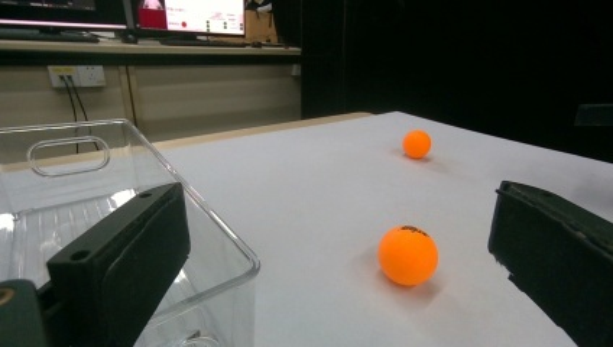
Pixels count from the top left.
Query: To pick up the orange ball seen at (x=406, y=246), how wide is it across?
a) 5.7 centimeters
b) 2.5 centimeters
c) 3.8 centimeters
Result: c
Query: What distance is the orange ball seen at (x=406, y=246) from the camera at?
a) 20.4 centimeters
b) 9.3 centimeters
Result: a
